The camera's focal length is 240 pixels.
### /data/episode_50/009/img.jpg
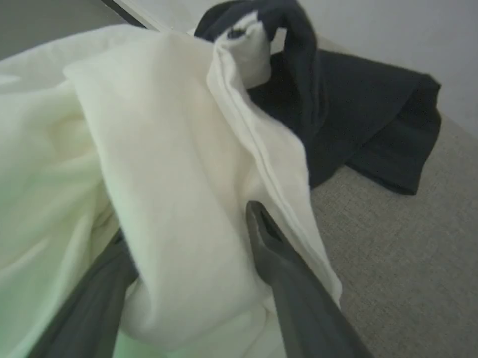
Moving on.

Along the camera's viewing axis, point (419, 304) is 150 mm out.
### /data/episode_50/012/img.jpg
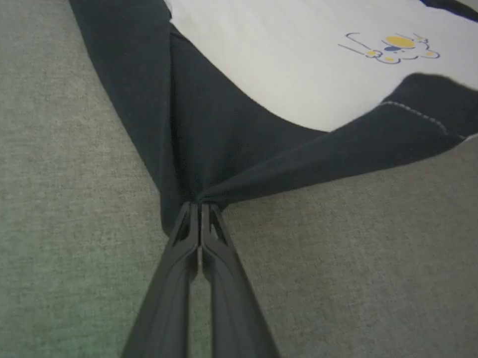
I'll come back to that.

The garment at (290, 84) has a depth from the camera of 189 mm.
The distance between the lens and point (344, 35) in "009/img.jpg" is 352 mm.
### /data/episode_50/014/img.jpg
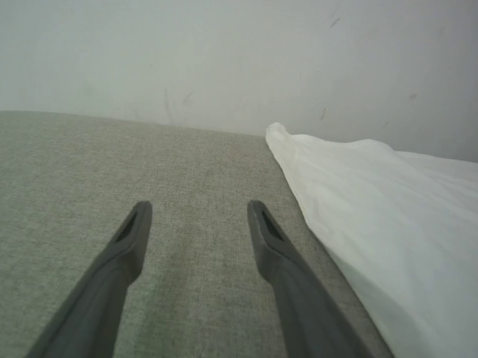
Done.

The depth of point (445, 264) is 150 mm.
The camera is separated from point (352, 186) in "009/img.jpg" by 184 mm.
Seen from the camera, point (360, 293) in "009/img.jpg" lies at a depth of 148 mm.
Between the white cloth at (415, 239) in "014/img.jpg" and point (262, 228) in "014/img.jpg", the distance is 131 mm.
